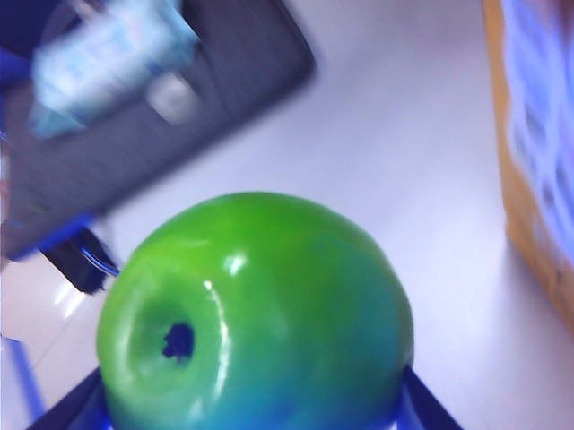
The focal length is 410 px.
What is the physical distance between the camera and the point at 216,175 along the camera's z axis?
0.42 meters

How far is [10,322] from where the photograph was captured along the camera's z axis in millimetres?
458

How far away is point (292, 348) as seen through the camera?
0.247 ft

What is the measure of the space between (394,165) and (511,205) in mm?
112

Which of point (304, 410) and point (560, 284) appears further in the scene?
point (560, 284)

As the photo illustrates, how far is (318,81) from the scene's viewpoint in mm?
410

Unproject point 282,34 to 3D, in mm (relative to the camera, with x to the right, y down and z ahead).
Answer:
(-11, -188, 428)

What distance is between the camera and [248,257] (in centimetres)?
7.9

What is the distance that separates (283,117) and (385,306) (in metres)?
0.34

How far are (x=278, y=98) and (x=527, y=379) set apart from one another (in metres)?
0.31

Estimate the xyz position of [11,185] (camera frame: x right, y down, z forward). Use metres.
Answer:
(-0.363, -0.036, 0.528)

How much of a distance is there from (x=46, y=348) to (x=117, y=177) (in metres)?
0.19

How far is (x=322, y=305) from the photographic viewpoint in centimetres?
7.9

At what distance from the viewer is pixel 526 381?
0.761ft

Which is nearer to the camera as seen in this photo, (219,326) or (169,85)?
(219,326)

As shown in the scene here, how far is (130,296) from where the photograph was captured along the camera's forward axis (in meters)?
0.09

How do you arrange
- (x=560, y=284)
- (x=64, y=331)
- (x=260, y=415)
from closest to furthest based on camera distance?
(x=260, y=415) → (x=560, y=284) → (x=64, y=331)

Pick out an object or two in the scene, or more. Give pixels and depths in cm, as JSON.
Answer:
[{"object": "green apple", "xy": [260, 313], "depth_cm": 7.5}]
